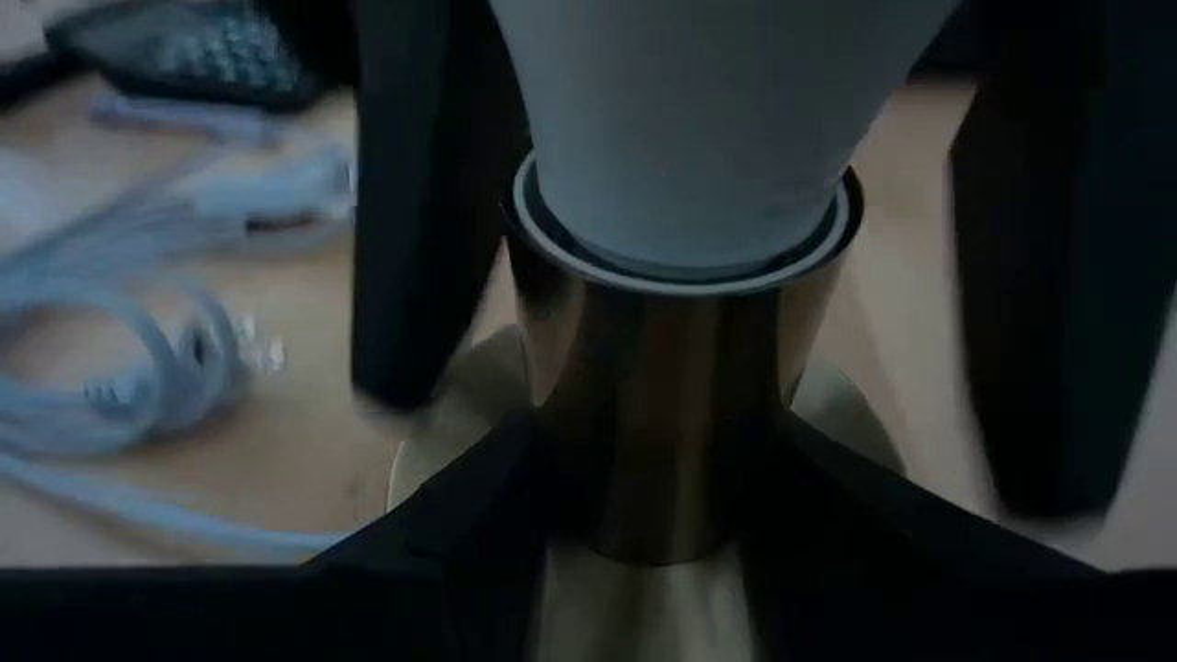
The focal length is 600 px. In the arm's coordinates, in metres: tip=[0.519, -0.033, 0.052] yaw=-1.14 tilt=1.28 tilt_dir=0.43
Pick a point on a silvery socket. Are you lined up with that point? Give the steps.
Silvery socket: at (672, 423)
Where the gripper would land if lowered vertically: (634, 563)
Gap right in the image: about -0.001 m
Gap up in the image: about -0.025 m (as if seen from straight overhead; perspective puts the point's pixel above the landing spot)
Image right, in the arm's axes = (cos(yaw), sin(yaw)) = (cos(-1.14), sin(-1.14)) = (0.418, -0.909)
Image up, in the arm's axes = (-sin(yaw), cos(yaw)) = (0.909, 0.418)
Move = gap right * image right + gap up * image up = -0.001 * (0.418, -0.909) + (-0.025) * (0.909, 0.418) = (-0.023, -0.010) m
New position = tip + move = (0.519, -0.033) + (-0.023, -0.010) = (0.496, -0.043) m
Length of the move = sqrt((-0.023)^2 + (-0.010)^2) = 0.025 m
Lined up (within 0.02 m)? 0.025 >= 0.02, so no
